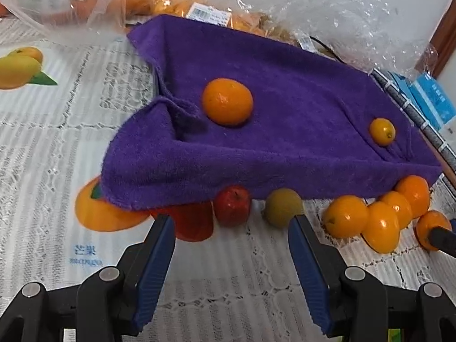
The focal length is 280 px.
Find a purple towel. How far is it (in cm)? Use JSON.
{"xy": [280, 126], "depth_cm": 25.0}
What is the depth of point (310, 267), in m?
0.082
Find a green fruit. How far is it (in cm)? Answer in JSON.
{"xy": [283, 208], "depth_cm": 16.6}
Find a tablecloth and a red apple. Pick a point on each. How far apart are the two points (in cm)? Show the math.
Tablecloth: at (11, 154), depth ≈ 13.5 cm
Red apple: at (233, 205), depth ≈ 15.3 cm
Offset across the image ≈ 14.4 cm
Depth offset = 15.3 - 13.5 = 1.8 cm
Total distance = √(offset across the image² + depth offset²) = √(14.4² + 1.8²) = 14.5 cm
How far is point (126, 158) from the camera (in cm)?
13.7
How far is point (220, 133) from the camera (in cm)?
21.2
